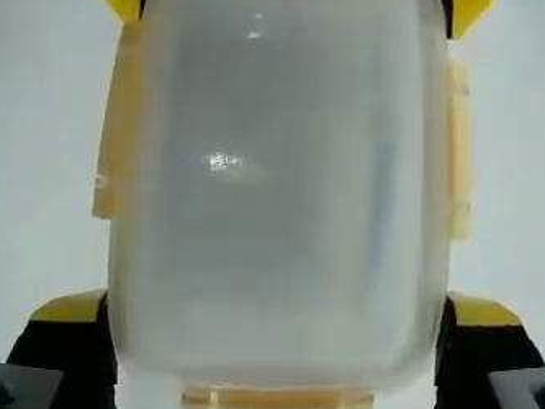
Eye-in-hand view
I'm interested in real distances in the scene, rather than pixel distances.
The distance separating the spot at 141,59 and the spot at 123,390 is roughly 171 mm.
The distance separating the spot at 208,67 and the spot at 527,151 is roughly 209 mm.
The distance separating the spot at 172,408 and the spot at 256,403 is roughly 96 mm.
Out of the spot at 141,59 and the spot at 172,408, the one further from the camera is the spot at 172,408.
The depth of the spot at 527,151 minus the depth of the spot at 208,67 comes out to 81 mm.
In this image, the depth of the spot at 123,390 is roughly 163 mm.
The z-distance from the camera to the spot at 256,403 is 101 mm.
